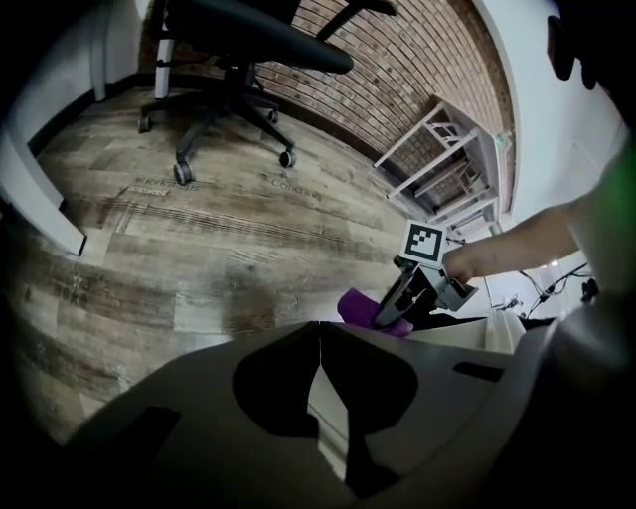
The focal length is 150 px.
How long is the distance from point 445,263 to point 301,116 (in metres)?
1.116

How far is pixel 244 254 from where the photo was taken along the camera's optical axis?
35.6 centimetres

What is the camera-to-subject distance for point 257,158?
0.504 meters

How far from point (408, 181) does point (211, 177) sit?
1.029 meters

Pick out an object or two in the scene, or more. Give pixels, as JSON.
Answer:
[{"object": "brick wall", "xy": [397, 60]}]

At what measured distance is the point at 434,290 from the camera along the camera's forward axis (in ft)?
0.606

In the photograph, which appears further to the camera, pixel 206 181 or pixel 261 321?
pixel 206 181

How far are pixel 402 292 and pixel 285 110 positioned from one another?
1.136 m

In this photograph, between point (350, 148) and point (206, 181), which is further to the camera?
point (350, 148)

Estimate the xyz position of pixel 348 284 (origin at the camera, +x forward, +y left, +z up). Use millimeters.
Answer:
(488, -102, -121)

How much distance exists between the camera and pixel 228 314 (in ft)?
0.932

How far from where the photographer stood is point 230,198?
1.283ft

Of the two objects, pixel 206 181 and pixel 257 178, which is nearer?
pixel 206 181

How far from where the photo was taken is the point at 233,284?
0.314 m

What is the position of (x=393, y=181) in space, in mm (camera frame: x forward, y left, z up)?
(1207, -677, 605)

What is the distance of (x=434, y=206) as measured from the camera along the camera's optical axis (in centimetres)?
172.4

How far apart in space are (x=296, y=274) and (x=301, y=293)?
5.3cm

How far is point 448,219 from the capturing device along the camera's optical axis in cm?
114.6
